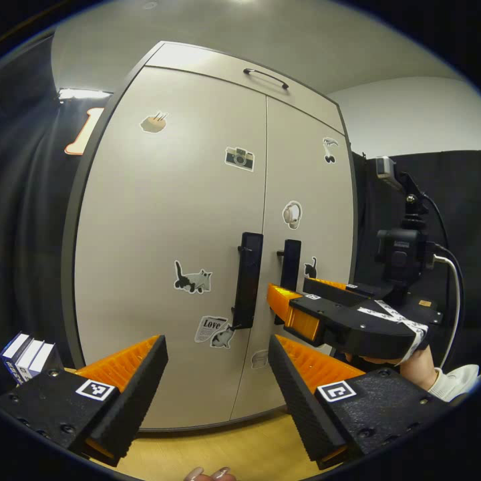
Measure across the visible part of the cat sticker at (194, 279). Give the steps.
Actual size: about 4.9 cm
Opposite edges: (175, 274), (210, 285)
Size in the image = sqrt((210 - 175)^2 + (285 - 274)^2) = 37 px
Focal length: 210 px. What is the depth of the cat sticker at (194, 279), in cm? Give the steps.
Depth = focal length * actual size / size in the image = 210 * 4.9 / 37 = 27.8 cm
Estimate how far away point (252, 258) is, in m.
0.27
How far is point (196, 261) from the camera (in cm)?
27.4
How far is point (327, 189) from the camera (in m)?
0.37
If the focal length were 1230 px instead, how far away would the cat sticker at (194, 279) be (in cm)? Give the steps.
Depth = focal length * actual size / size in the image = 1230 * 4.9 / 37 = 162.9 cm
